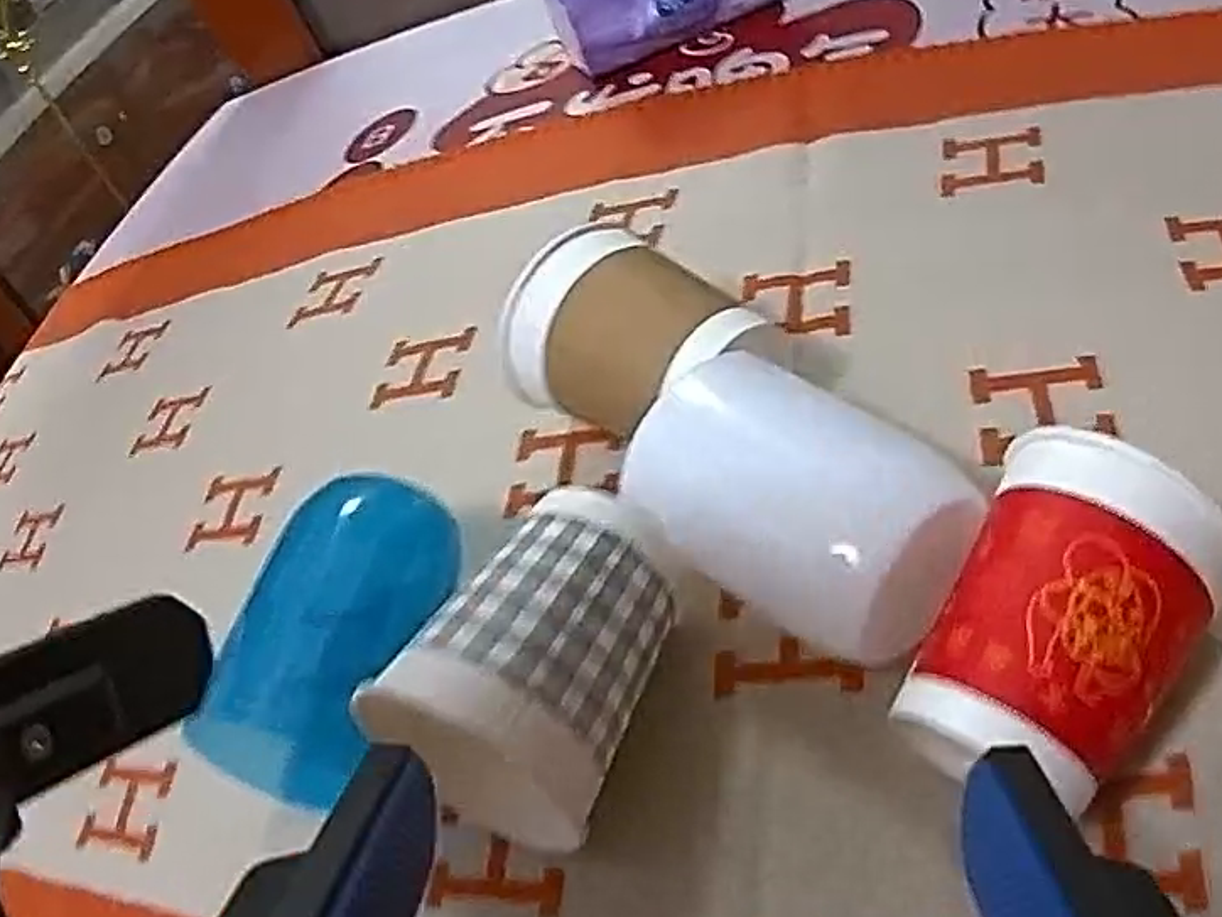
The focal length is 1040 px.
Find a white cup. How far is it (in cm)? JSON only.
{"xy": [782, 492], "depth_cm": 27.1}
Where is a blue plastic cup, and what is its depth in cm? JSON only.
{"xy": [360, 568], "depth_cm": 30.5}
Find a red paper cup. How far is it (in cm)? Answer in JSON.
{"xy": [1082, 598], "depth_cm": 21.3}
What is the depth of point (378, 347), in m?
0.476
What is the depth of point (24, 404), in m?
0.600
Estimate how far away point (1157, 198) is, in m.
0.369
